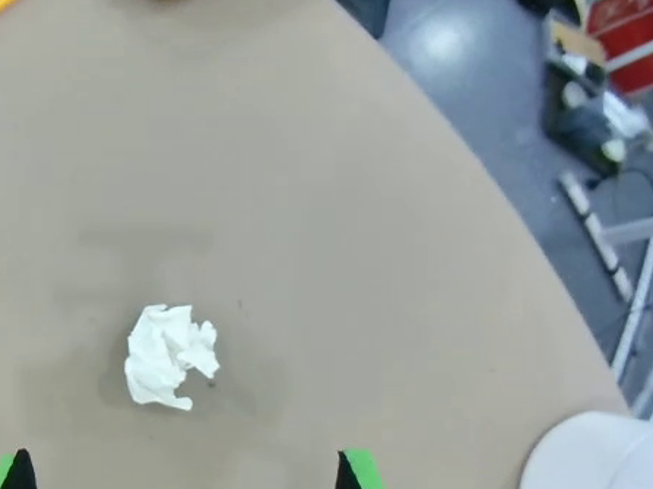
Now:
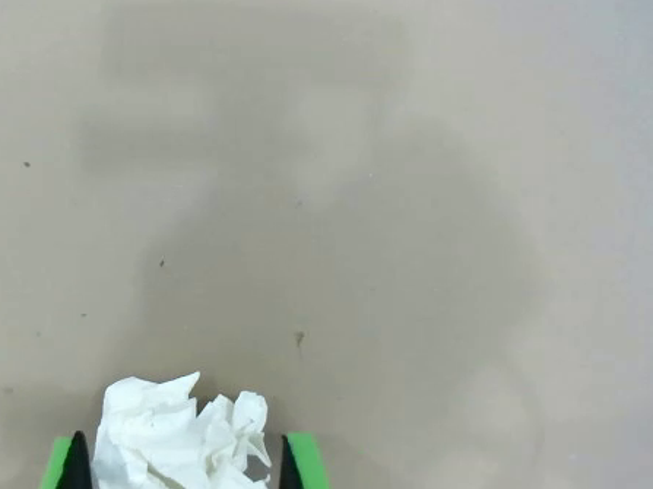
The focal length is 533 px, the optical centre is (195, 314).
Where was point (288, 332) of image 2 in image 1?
[231, 298]
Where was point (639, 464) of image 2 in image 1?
[434, 406]
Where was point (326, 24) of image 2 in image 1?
[257, 169]
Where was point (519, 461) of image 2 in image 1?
[351, 387]
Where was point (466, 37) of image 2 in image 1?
[316, 177]
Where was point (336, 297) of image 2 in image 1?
[253, 284]
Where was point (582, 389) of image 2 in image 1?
[382, 347]
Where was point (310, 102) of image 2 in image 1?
[247, 200]
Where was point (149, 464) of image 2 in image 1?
[171, 339]
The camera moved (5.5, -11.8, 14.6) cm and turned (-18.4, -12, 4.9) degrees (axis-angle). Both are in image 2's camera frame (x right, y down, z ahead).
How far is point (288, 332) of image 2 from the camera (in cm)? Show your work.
In image 1: (231, 298)
Lens distortion: small
Corrected for the turn = (231, 298) rotated by (18.4, 12, -4.9) degrees = (344, 105)
Shift in y = 105 − 332 = -227 px
Pixels from centre = 105 − 314 = -209 px
Depth = (focal length × move down − pixels from centre × move ahead) ÷ shift = (533 × (-11.8) − (-209) × 14.6) ÷ (-227) = (-6289.4 − (-3051.4)) ÷ (-227) = -3238 ÷ (-227) = 14.3 cm
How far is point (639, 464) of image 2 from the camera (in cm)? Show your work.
In image 1: (434, 406)
Lens distortion: too large to triangulate
Depth ≈ 15.4 cm
